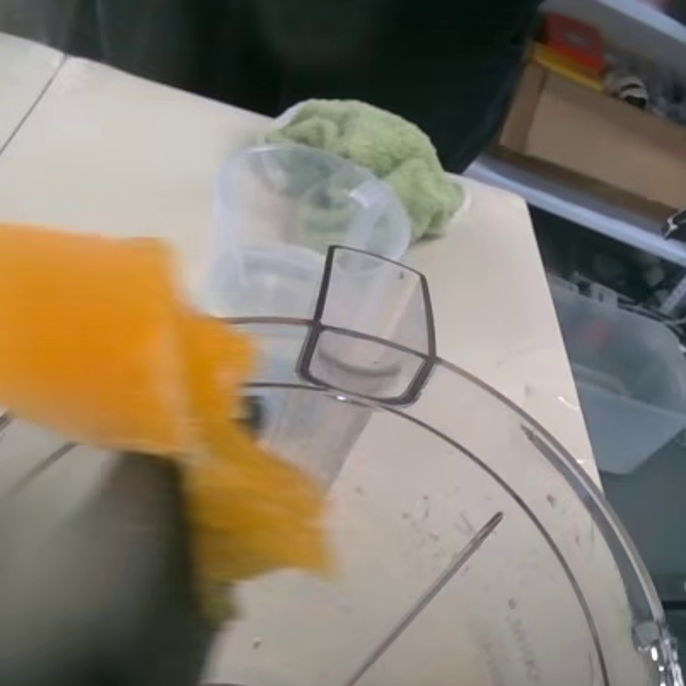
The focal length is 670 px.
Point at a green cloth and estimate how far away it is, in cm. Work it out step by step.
Location: (357, 132)
Edges: (300, 105), (456, 209)
Size in pixels = √((456 − 300)² + (209 − 105)²) = 187 px
True size ≈ 14.4 cm
Distance from the camera = focal length × true size ÷ size in pixels = 670 × 14.4 ÷ 187 = 51.6 cm
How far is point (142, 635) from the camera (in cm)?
6.5
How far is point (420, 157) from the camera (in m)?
0.51
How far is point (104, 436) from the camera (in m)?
0.07
